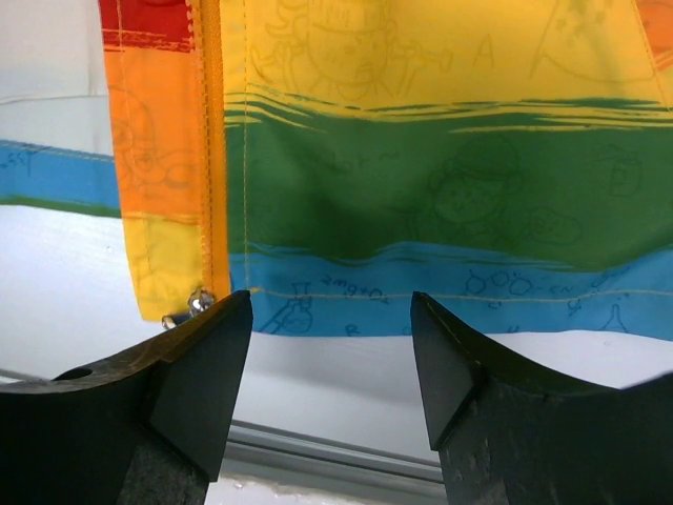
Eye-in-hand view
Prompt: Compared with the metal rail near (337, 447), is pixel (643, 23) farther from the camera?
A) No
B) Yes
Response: A

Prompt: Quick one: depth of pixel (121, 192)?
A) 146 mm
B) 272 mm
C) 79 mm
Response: A

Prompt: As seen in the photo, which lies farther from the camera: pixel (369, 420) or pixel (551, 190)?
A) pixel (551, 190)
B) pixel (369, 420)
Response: B

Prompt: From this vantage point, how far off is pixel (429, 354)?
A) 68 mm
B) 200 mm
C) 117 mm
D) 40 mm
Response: C

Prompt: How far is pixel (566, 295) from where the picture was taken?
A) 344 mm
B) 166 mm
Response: B

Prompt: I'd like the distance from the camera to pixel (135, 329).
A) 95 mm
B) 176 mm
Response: B

